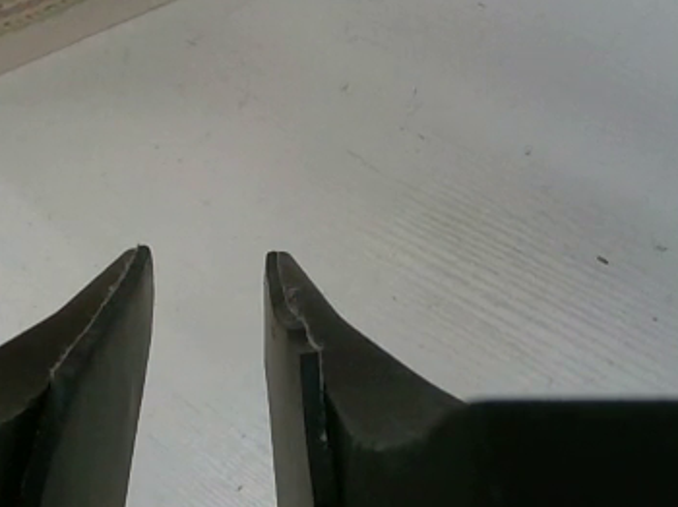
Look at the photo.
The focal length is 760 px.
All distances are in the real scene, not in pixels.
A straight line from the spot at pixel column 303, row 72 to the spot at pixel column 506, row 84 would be 8.8 centimeters long.
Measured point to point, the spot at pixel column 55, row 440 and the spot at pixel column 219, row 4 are 30.9 centimeters apart.
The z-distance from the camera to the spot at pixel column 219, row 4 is 35.1 centimeters.
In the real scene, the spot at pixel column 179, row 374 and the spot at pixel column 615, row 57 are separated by 22.8 centimeters, point to point.
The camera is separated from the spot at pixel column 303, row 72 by 34.2 centimeters.
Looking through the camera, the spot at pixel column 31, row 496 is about 6.8 centimeters away.
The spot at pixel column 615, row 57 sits 32.4 centimeters from the camera.
